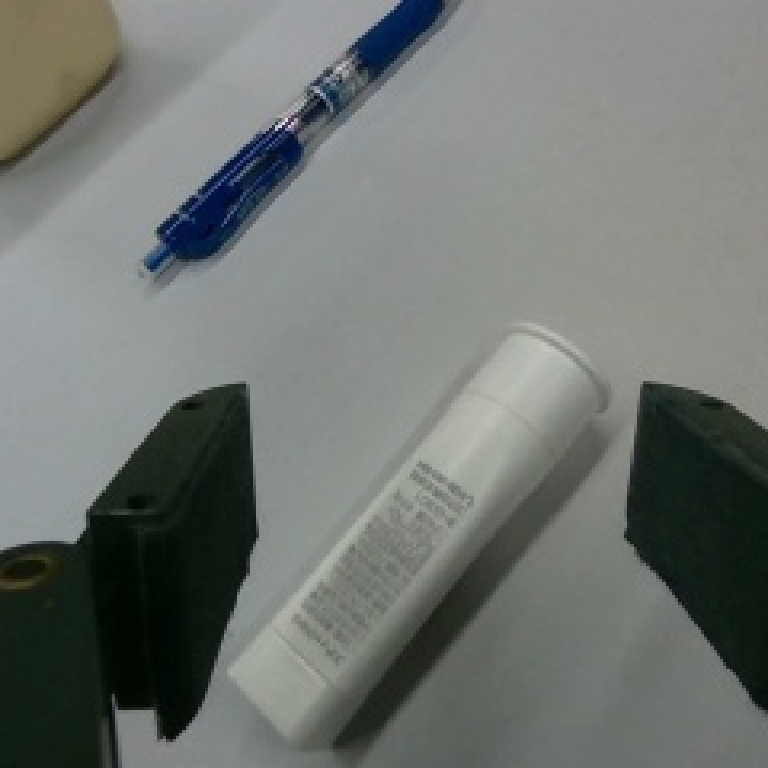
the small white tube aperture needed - 2.2 centimetres
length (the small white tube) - 8.8 centimetres
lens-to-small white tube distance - 12.6 centimetres
